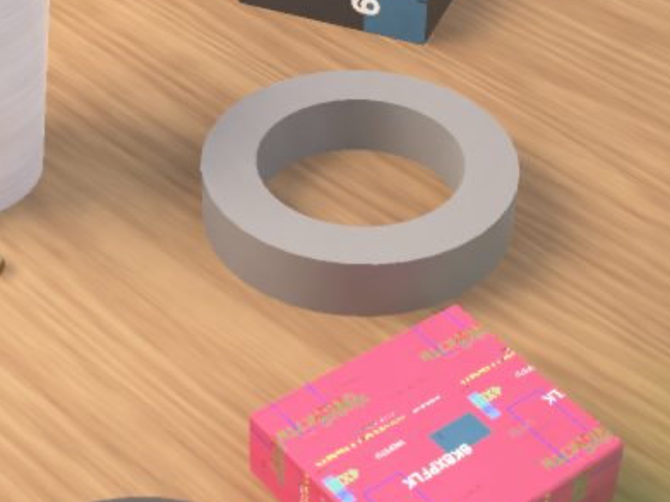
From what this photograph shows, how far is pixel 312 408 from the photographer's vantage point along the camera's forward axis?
18.81 inches

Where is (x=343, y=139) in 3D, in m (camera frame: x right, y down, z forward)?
(0.003, -0.043, 0.616)

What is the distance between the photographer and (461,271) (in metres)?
0.549

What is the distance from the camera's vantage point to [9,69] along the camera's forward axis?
545mm

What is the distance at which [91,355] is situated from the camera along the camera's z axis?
530mm

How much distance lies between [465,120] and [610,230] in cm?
6.8

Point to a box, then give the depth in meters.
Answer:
[432,463], 0.462 meters

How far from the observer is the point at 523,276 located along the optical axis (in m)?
0.565

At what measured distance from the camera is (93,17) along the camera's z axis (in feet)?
2.252

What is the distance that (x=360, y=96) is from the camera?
0.605m

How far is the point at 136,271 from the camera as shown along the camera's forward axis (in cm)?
56.2

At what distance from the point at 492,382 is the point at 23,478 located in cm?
14.6

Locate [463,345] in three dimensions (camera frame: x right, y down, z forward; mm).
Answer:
(41, 30, 500)
